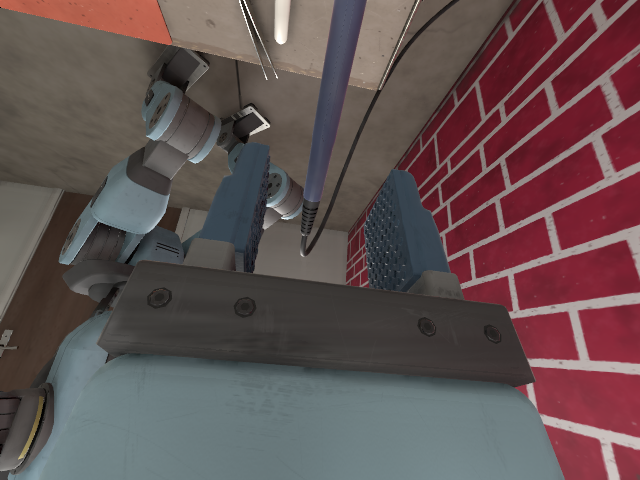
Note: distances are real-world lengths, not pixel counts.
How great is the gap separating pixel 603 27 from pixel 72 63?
153.6 centimetres

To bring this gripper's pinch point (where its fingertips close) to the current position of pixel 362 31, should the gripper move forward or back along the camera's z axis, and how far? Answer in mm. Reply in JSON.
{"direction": "forward", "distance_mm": 104}

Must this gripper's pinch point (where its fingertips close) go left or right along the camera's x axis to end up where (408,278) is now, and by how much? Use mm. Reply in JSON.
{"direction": "right", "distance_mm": 27}

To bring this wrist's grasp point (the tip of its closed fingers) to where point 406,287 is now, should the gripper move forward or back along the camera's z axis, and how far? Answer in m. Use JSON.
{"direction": "back", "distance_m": 0.037}

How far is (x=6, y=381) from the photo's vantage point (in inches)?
60.81

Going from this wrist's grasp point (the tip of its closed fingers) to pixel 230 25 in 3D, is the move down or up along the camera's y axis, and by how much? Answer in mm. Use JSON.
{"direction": "up", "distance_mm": 158}

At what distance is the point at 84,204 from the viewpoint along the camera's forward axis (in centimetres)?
195.5

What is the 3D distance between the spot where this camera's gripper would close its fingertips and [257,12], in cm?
19.5

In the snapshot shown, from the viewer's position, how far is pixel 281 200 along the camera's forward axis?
2.838ft

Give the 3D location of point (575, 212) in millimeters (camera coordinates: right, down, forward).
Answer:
(464, -50, 511)

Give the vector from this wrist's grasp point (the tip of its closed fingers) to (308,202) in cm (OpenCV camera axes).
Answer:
(-0.9, -0.3, 6.3)

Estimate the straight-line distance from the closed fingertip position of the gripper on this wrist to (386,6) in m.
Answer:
0.185

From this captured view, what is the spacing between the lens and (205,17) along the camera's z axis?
233 mm

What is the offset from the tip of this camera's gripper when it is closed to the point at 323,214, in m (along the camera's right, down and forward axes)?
(0.023, -0.158, 1.863)

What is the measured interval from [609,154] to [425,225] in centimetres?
59.5

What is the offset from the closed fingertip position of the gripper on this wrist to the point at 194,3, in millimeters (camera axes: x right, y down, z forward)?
(-101, -166, 95)

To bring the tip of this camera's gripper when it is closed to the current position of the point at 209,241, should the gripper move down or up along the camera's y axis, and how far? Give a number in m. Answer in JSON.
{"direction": "down", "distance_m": 0.023}

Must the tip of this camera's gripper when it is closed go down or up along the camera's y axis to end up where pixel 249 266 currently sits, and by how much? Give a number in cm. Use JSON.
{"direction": "down", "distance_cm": 3.2}

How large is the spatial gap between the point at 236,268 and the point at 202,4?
250 mm

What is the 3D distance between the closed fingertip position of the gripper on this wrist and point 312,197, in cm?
6.1
